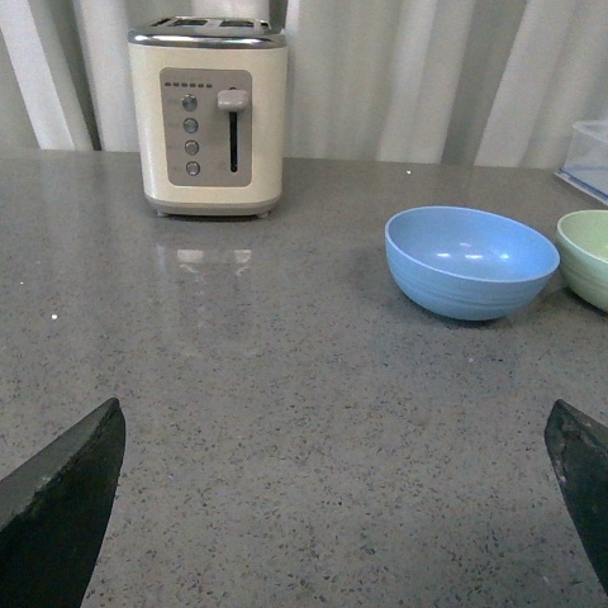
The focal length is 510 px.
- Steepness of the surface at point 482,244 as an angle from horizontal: 67°
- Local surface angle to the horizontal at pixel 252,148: 86°
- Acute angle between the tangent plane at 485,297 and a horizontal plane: 74°
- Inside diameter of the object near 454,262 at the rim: 12.4 centimetres
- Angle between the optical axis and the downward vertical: 59°
